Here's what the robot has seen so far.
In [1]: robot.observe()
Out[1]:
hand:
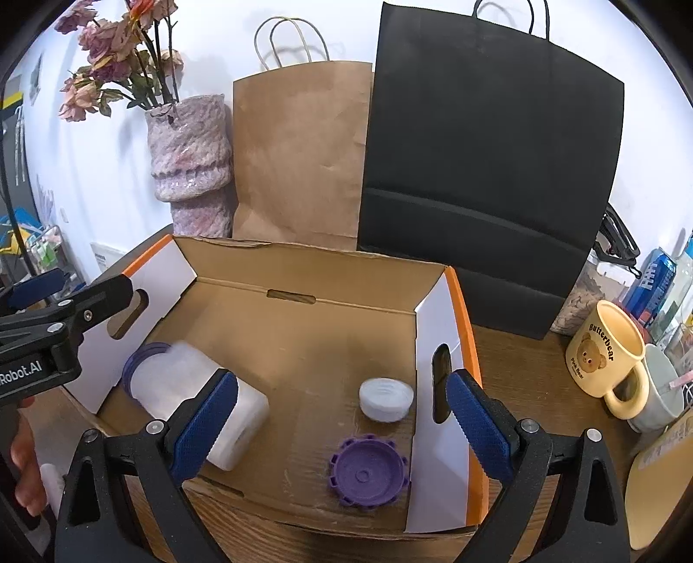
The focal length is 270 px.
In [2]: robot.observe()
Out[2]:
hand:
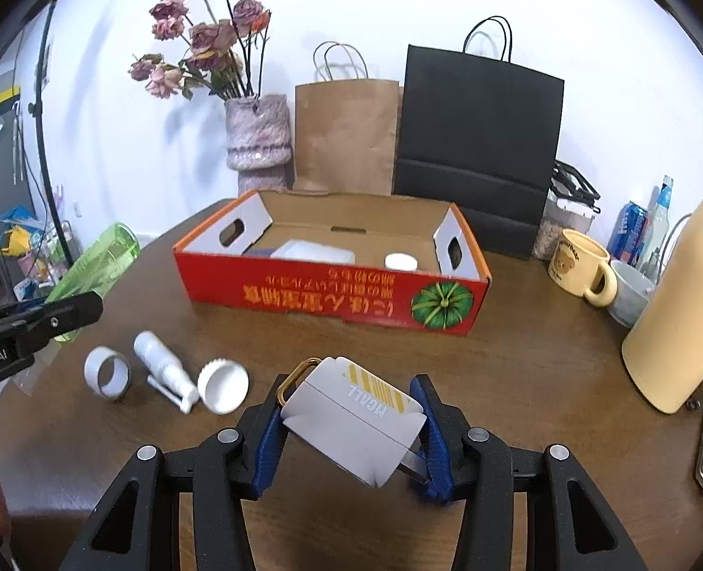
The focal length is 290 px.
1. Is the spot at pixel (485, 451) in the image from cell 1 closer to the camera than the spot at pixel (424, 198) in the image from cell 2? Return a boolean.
True
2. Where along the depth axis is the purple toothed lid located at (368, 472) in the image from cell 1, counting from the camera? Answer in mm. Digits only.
148
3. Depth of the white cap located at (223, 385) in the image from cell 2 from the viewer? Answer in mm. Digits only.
192
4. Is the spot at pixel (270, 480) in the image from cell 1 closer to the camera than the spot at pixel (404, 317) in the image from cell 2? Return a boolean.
True
